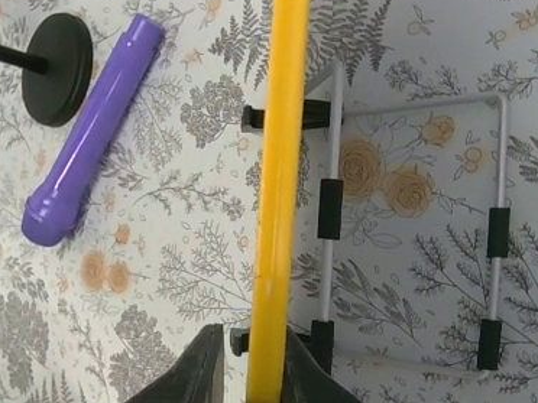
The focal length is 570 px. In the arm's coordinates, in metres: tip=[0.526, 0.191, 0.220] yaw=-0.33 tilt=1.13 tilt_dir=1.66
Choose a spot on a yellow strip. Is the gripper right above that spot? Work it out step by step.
Yellow strip: at (275, 218)
Going straight down, the gripper lands at: (488, 326)
Offset right in the image ≈ 0.040 m (measured parallel to the ground, though from here the point appears left of the landing spot)
Offset up in the image ≈ 0.022 m
Image right, in the arm's axes = (cos(yaw), sin(yaw)) = (cos(-0.33), sin(-0.33)) = (0.946, -0.324)
Image up, in the arm's axes = (-sin(yaw), cos(yaw)) = (0.324, 0.946)
Move = offset right × image right + offset up × image up = 0.040 × (0.946, -0.324) + 0.022 × (0.324, 0.946) = (0.045, 0.008) m
Goal = tip + move = (0.526, 0.191) + (0.045, 0.008) = (0.571, 0.199) m
Distance to move = √(0.045² + 0.008²) = 0.046 m
Lined up (within 0.02 m)? 0.046 ≥ 0.02, so no
